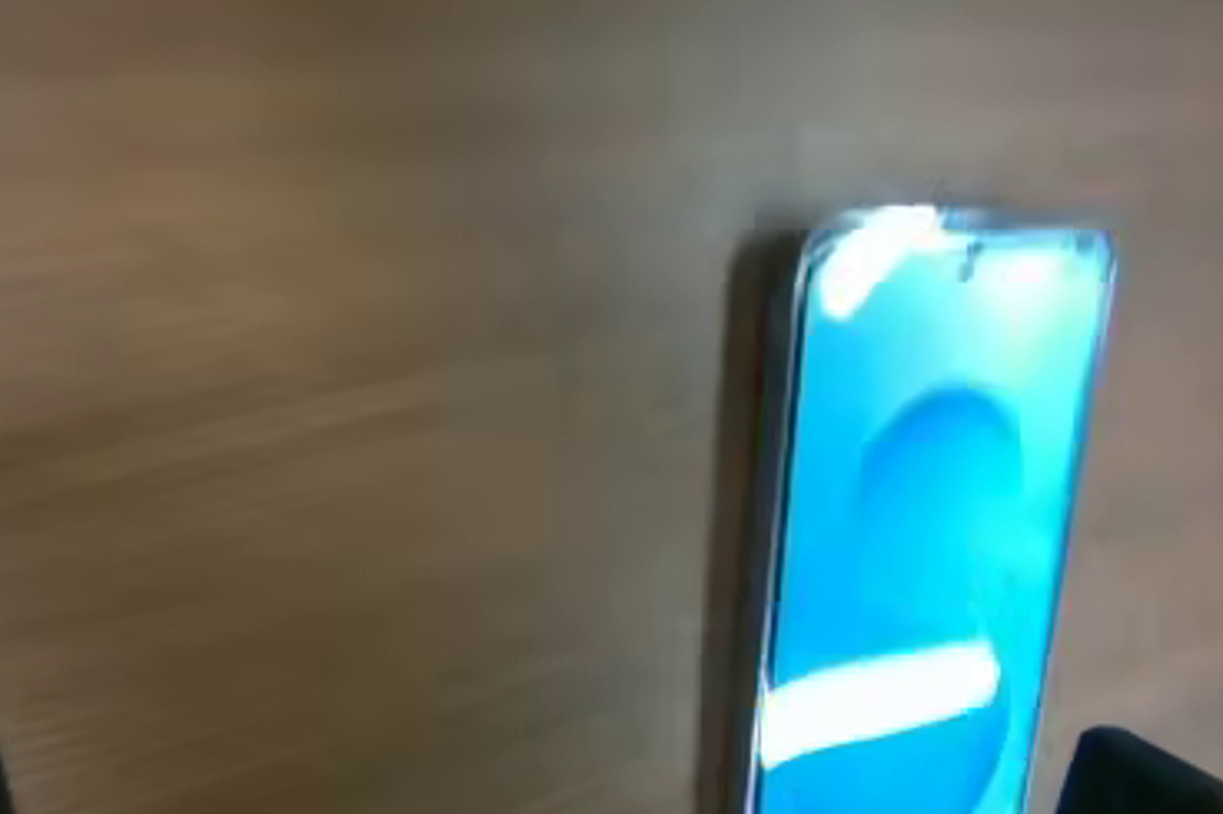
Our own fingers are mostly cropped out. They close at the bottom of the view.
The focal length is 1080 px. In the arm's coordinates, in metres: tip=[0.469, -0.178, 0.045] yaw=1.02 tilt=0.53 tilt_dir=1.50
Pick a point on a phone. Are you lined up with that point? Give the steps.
Phone: at (945, 304)
Spot straight below the gripper: (342, 573)
Offset right in the image ≈ 0.098 m
Offset up in the image ≈ 0.032 m
Image right, in the arm's axes = (cos(yaw), sin(yaw)) = (cos(1.02), sin(1.02)) = (0.523, 0.852)
Image up, in the arm's axes = (-sin(yaw), cos(yaw)) = (-0.852, 0.523)
Move = offset right × image right + offset up × image up = 0.098 × (0.523, 0.852) + 0.032 × (-0.852, 0.523) = (0.024, 0.100) m
New position = tip + move = (0.469, -0.178) + (0.024, 0.100) = (0.493, -0.078) m
Length of the move = √(0.024² + 0.100²) = 0.103 m
Lined up (within 0.02 m)? 0.103 ≥ 0.02, so no
